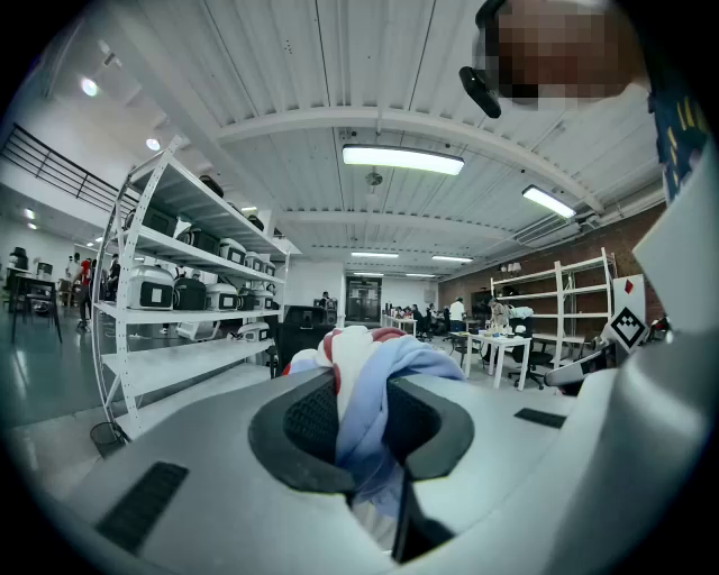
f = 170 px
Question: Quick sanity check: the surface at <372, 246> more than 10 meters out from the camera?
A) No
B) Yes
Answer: A) No

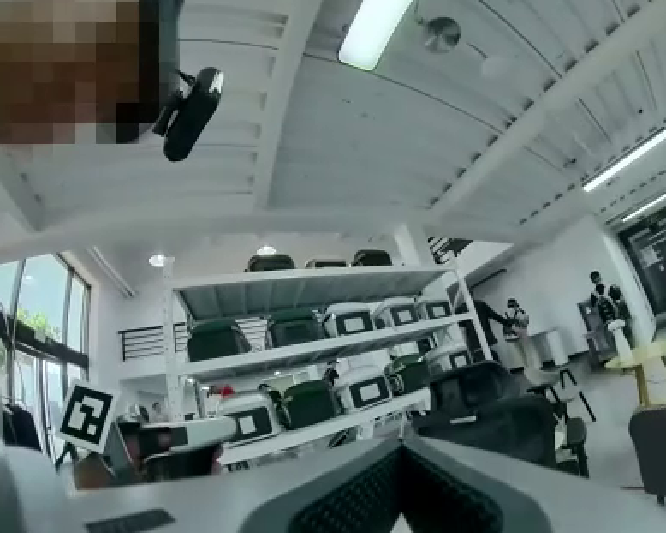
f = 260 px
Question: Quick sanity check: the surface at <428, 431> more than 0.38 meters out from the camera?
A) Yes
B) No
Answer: A) Yes

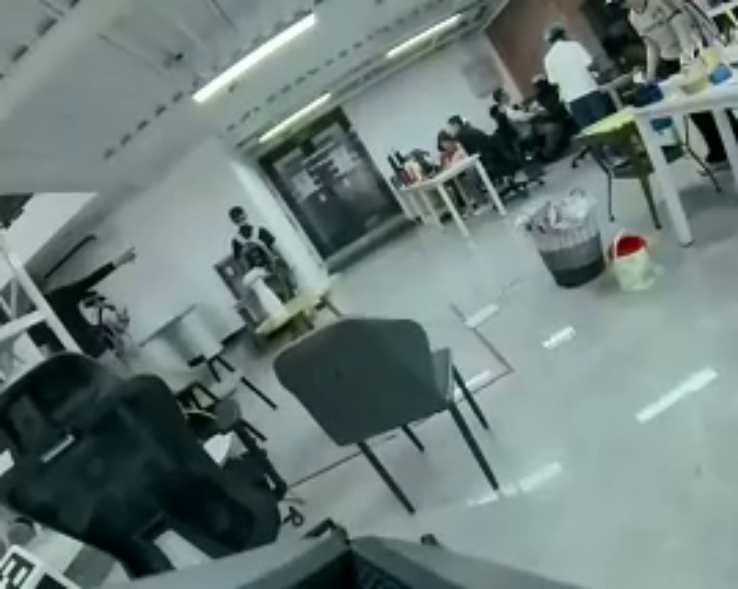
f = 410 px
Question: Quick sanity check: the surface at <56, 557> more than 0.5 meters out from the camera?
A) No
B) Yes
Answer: B) Yes

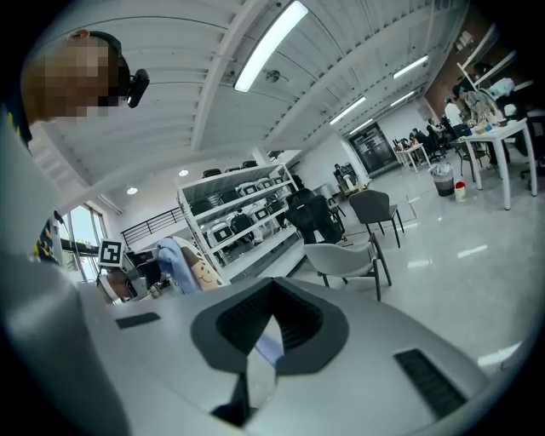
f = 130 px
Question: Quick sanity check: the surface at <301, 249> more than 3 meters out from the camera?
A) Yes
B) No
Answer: B) No

